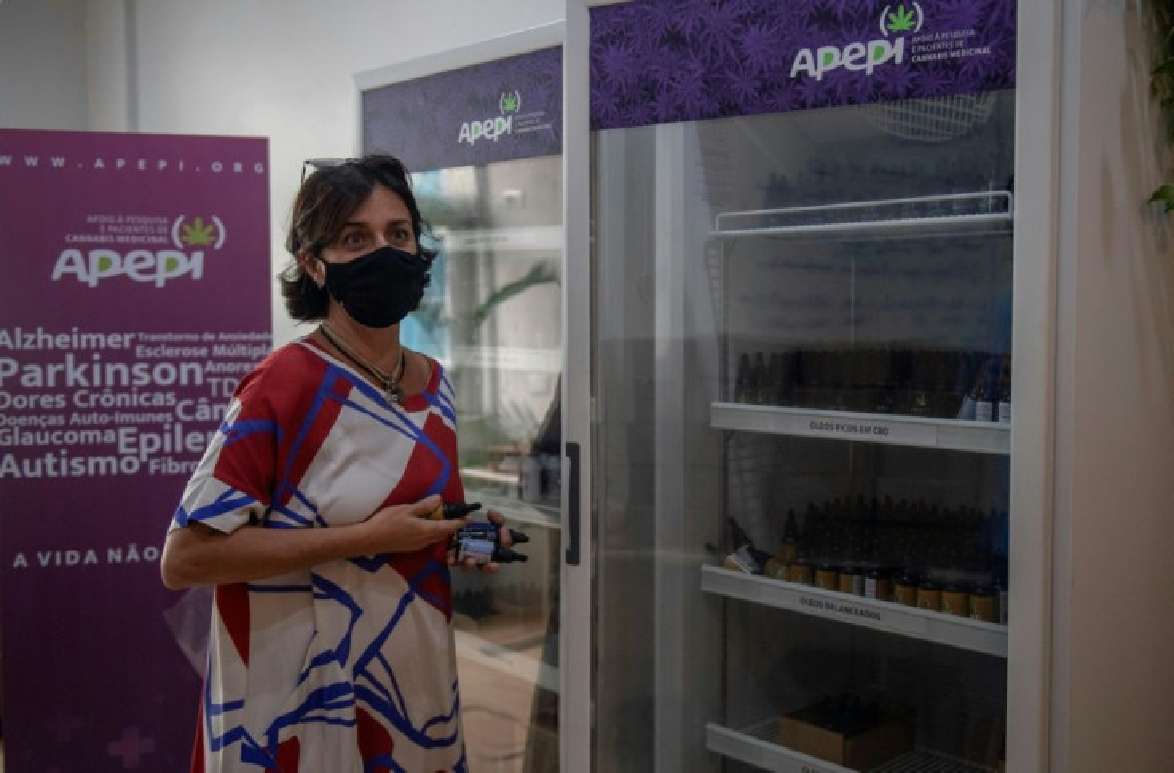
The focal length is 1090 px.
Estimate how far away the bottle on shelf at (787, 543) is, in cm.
219.9
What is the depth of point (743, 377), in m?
2.222
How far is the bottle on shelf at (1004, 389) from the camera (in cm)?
176.8
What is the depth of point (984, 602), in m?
1.802
